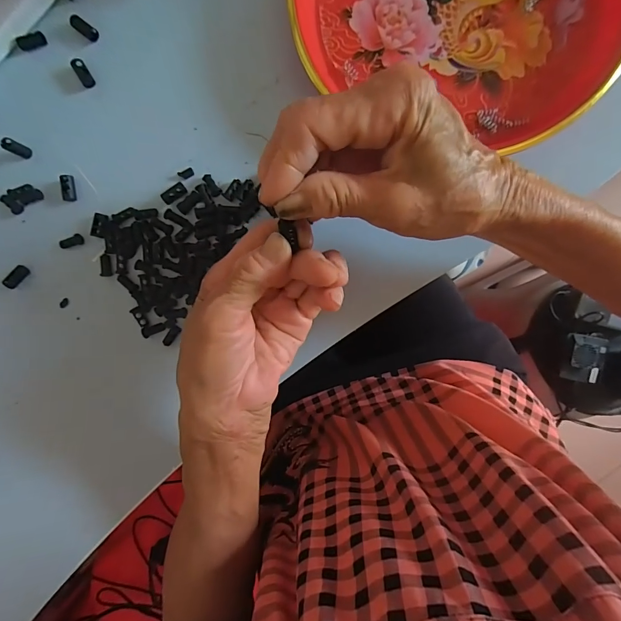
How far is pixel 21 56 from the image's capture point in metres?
0.275

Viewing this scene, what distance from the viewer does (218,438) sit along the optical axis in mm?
215

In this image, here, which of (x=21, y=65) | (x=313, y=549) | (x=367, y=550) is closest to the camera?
(x=367, y=550)

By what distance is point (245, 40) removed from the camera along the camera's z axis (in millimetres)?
267

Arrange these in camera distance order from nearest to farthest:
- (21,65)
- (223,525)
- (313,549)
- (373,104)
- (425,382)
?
(373,104) → (313,549) → (223,525) → (21,65) → (425,382)

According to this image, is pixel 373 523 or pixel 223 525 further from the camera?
pixel 223 525

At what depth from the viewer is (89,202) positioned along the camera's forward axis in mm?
280

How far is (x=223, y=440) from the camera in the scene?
8.53 inches

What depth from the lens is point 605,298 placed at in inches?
8.37

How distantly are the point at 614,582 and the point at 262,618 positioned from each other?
0.178 m

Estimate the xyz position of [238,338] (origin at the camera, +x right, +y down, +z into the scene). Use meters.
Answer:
(-0.037, 0.014, 0.194)

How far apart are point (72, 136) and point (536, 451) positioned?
16.02 inches

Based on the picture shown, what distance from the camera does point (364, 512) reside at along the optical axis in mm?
236

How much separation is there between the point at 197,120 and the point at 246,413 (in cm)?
21.4

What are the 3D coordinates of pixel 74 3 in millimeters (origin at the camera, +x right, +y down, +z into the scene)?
(-172, -225, 272)

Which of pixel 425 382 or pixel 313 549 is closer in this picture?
pixel 313 549

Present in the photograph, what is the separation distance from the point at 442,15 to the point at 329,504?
1.146ft

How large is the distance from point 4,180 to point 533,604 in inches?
16.42

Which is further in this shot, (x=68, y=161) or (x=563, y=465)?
(x=68, y=161)

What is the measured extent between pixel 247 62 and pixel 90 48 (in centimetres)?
11.6

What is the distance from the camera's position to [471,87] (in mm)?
250

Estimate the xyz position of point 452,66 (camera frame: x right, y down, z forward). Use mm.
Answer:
(99, -169, 250)

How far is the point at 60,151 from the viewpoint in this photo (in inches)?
11.03
